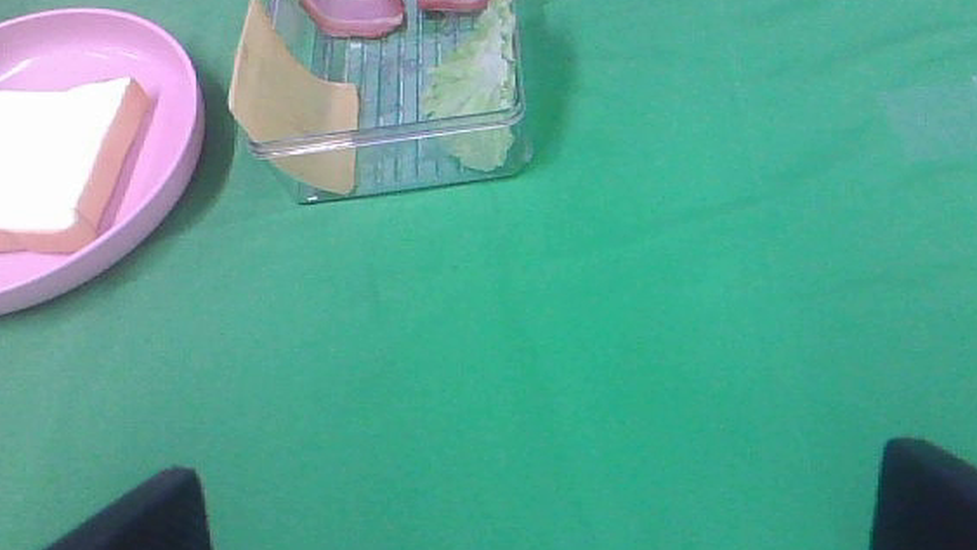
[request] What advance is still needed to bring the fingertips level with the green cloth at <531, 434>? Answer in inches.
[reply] 8.3 inches
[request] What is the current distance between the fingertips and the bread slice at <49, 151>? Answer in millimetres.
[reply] 424 millimetres
